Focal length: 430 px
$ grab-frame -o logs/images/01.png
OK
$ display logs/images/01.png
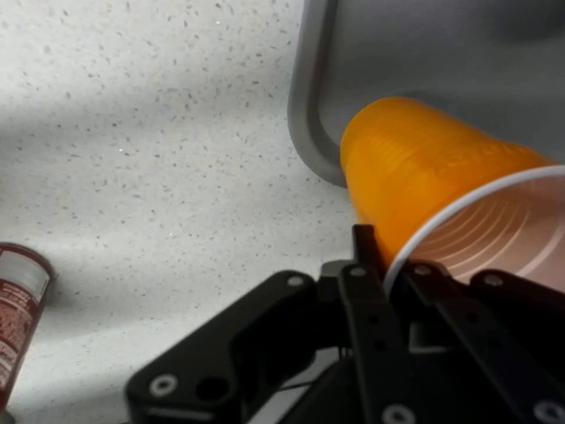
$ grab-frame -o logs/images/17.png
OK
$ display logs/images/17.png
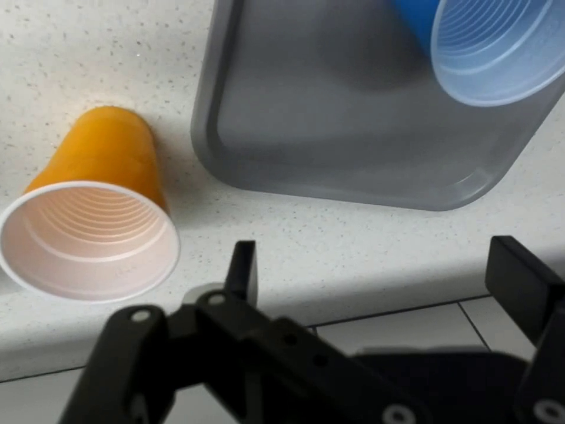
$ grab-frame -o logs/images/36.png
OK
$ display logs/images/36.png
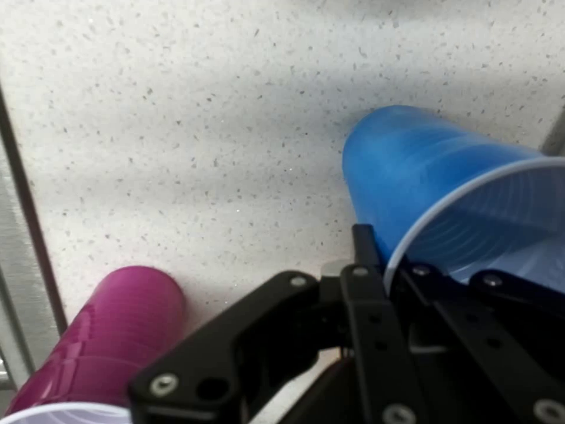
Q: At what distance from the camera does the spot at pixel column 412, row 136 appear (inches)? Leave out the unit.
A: 7.0
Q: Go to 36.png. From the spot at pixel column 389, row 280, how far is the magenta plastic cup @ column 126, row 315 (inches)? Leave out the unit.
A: 6.2
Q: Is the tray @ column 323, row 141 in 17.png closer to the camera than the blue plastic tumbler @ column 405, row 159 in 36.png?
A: no
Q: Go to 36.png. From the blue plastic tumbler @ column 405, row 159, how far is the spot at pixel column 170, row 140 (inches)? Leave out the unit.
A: 5.4
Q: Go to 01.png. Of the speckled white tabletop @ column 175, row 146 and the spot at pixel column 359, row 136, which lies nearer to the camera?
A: spot at pixel column 359, row 136
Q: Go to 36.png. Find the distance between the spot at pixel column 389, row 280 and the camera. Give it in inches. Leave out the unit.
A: 5.3
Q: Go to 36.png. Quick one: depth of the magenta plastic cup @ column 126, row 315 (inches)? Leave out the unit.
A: 9.2
